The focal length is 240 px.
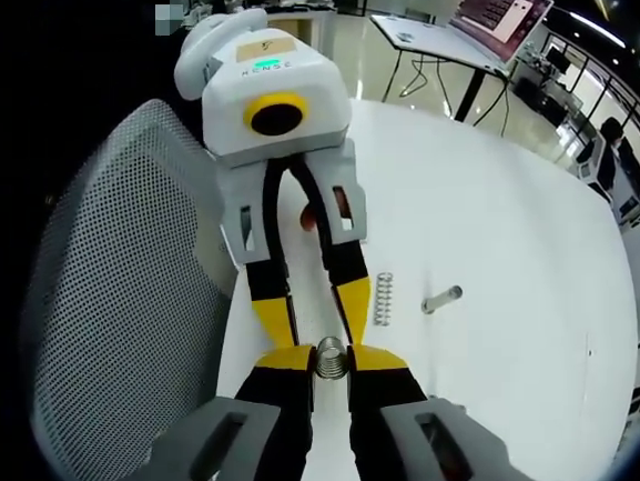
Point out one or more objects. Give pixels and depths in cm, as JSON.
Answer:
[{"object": "loose spring", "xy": [381, 299], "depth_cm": 22.3}]

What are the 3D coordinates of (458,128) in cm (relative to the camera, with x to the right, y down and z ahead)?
(28.5, -23.3, 38.4)

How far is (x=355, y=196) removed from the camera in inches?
5.35

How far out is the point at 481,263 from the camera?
24.4 centimetres

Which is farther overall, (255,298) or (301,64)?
(255,298)

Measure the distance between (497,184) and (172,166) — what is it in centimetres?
46.0

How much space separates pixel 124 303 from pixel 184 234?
89mm

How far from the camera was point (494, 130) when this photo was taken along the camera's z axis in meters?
1.761

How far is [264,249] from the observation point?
131 millimetres

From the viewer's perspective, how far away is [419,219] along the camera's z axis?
0.892 ft

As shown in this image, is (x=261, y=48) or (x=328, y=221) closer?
(x=261, y=48)

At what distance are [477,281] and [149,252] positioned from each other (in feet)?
1.125

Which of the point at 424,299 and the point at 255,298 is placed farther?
the point at 424,299

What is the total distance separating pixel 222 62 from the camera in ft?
0.237

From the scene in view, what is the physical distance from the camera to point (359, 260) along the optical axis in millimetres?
134

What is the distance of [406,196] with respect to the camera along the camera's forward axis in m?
0.289

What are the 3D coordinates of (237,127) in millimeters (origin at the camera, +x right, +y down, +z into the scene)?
(-36, -50, 90)

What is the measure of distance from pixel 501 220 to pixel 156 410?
19.38 inches
